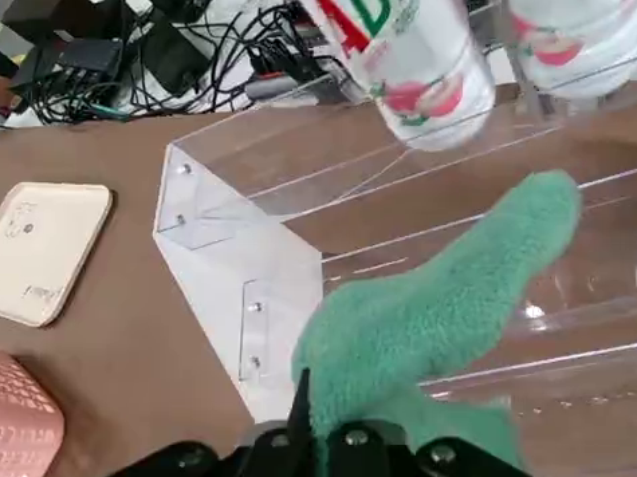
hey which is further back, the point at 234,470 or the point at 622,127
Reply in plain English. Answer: The point at 622,127 is deeper.
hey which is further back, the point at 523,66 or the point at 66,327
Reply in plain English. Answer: The point at 66,327 is deeper.
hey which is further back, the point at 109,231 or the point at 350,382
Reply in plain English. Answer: The point at 109,231 is deeper.
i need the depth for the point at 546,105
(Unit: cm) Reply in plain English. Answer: 26.5 cm.
